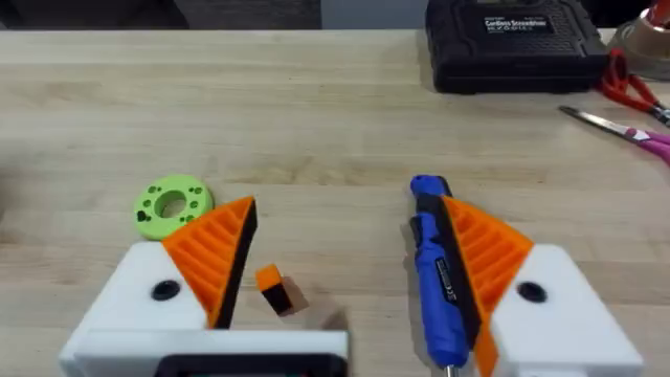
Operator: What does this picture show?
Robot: It shows a gripper's orange and white fingers above a wooden table with a few small objects and tools on it.
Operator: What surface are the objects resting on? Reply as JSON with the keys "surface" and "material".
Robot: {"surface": "tabletop", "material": "light wood or wood-look"}
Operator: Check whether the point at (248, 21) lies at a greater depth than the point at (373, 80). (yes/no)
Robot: Yes.
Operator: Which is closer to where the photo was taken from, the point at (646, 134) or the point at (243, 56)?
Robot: point at (646, 134)
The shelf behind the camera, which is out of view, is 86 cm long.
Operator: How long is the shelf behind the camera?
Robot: 86 cm
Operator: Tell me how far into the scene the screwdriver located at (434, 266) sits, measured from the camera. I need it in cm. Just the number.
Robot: 37.5
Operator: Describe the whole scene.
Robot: A gripper with white and orange fingers reaches over a light wooden surface, with a green ring-shaped part, a small orange and black block and a blue cordless screwdriver near it. Farther back on the right are a black cordless screwdriver case, scissors with pink handles and another tool with red handles.
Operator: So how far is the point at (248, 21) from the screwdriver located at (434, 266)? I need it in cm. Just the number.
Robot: 202.8
